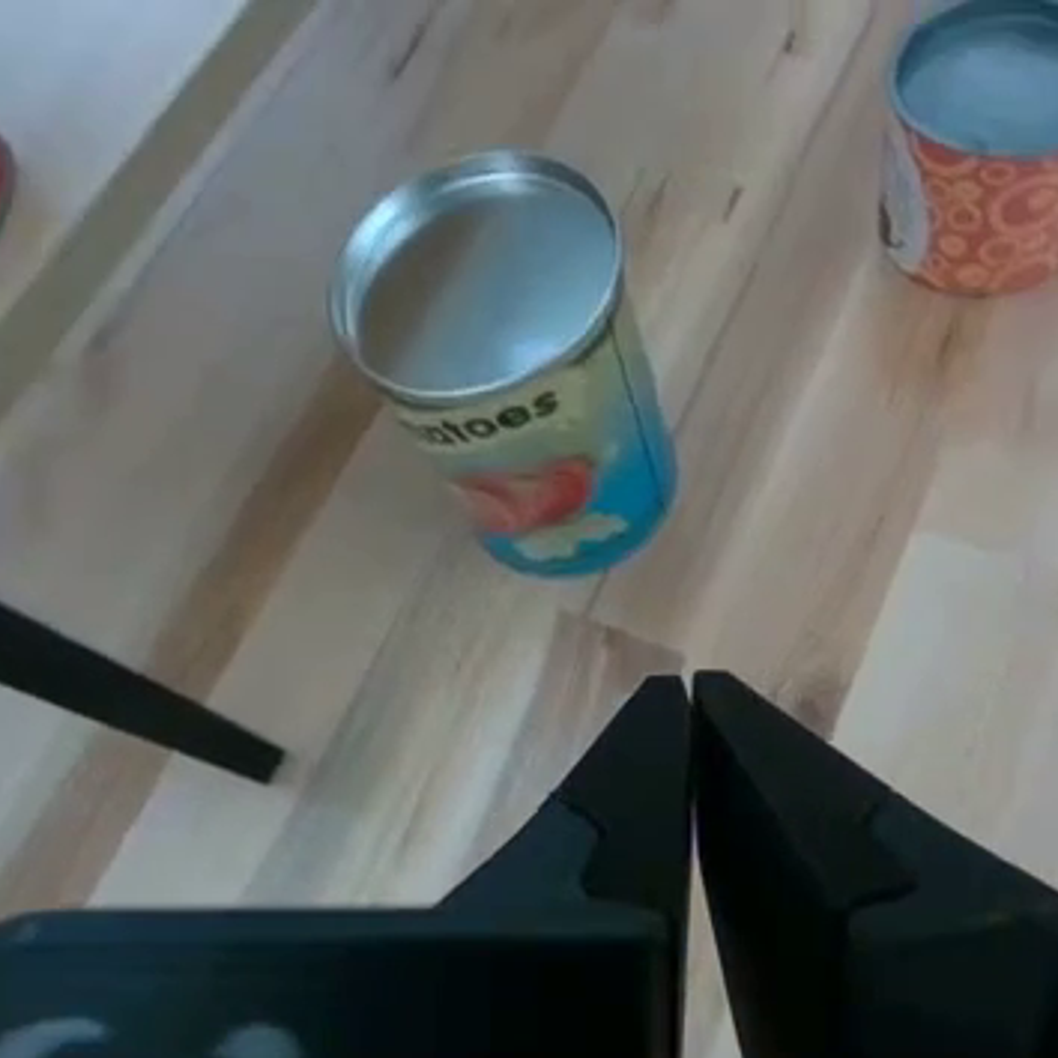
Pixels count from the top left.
1. Does the peach-labelled can @ column 1014, row 70 need to be pushed right or left to be horizontally centred in the photo?
left
2. To place the peach-labelled can @ column 1014, row 70 at the blue-labelled can @ column 482, row 312, which direction across the image would it travel, left or right?
left
3. From the blue-labelled can @ column 482, row 312, is the peach-labelled can @ column 1014, row 70 down or up in the frame?
up
4. Hey, can you tell me if the blue-labelled can @ column 482, row 312 is wider than 91 millimeters?
Nope
